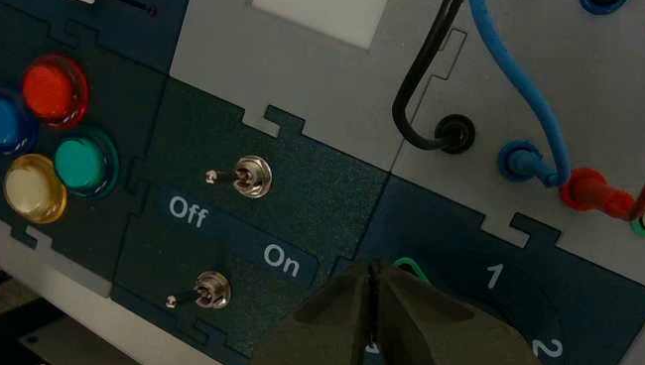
Which of these two is further from the camera: pixel (359,35), pixel (138,355)? Answer in a sentence.

Of pixel (359,35) and pixel (138,355), the one farther from the camera is pixel (138,355).

depth from camera for pixel (500,303)
[cm] Answer in a sentence.

In this image, the depth of pixel (500,303) is roughly 14.3 cm.

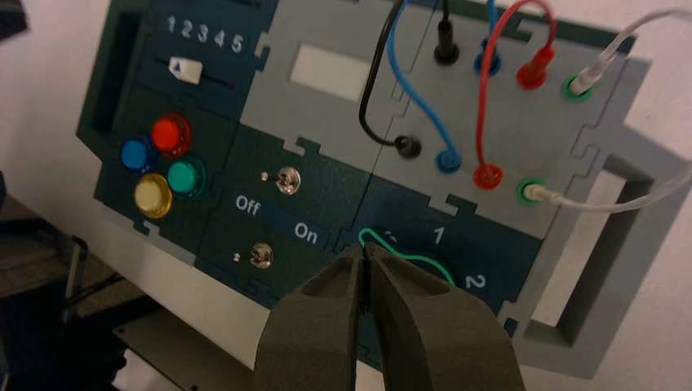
Which of these two is further from the camera: pixel (22,101), pixel (304,169)? Answer in a sentence.

Of pixel (22,101) and pixel (304,169), the one farther from the camera is pixel (22,101).

depth from camera for pixel (601,163)
[cm] Answer in a sentence.

In this image, the depth of pixel (601,163) is roughly 16.8 cm.

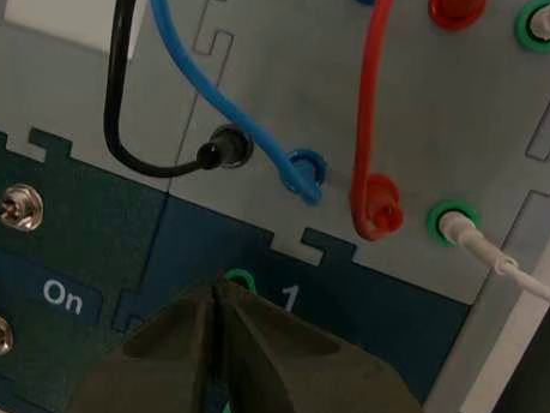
depth from camera for pixel (396,93)
[cm] Answer in a sentence.

In this image, the depth of pixel (396,93) is roughly 15.0 cm.

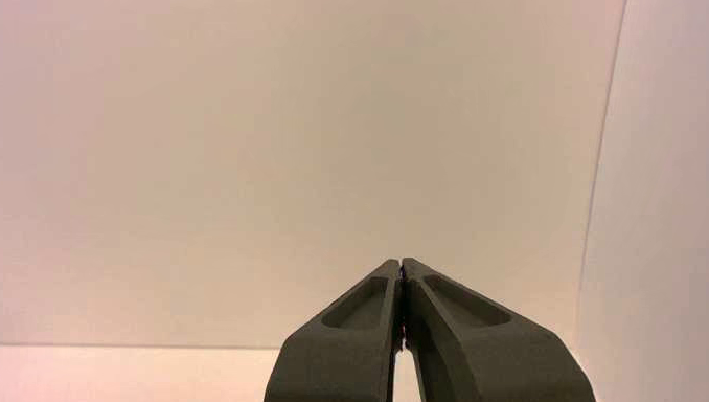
depth from camera for pixel (111,196)
[cm] Answer in a sentence.

In this image, the depth of pixel (111,196) is roughly 49.7 cm.

